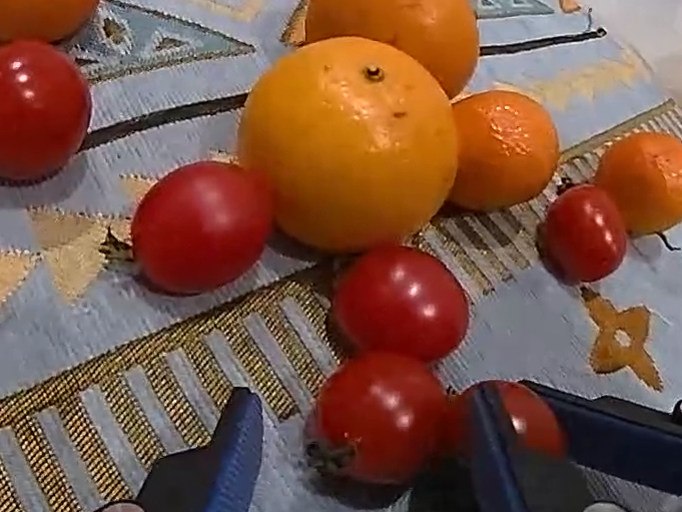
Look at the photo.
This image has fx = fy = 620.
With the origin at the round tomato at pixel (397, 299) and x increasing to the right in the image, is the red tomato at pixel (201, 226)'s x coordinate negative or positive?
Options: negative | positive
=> negative
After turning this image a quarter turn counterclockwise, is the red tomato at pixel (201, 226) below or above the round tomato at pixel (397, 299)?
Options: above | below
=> below
